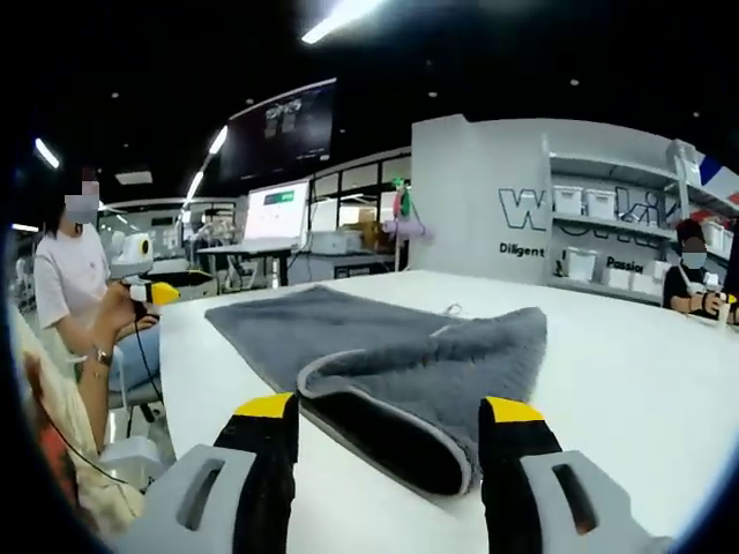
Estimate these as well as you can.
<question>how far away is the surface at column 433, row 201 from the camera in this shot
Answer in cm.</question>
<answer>280.0 centimetres, roughly.</answer>
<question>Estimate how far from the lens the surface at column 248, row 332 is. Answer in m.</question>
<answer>Estimated at 0.325 metres.</answer>
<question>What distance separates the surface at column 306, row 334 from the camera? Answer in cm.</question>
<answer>34.1 centimetres, roughly.</answer>
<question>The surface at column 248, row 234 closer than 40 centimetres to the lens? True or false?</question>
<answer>False</answer>
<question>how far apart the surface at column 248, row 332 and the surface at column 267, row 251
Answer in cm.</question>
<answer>approx 44.0 centimetres</answer>
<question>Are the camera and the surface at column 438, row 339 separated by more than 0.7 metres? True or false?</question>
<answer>False</answer>
